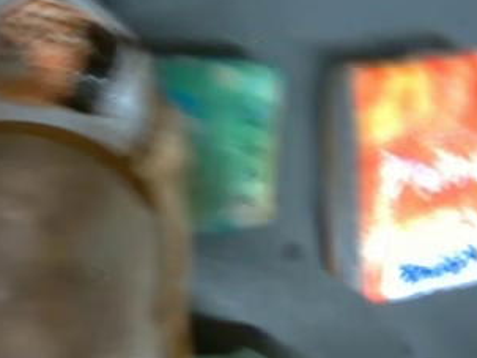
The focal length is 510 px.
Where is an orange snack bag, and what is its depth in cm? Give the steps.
Location: (435, 103)
Edges: (432, 56), (436, 290)
Span in the image = sqrt((436 - 432)^2 + (290 - 56)^2) = 234 px
Physical span: about 7.4 cm
Depth = focal length * physical span / span in the image = 510 * 7.4 / 234 = 16.1 cm
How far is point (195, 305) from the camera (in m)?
0.193
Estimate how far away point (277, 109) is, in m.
0.182
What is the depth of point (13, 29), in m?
0.131
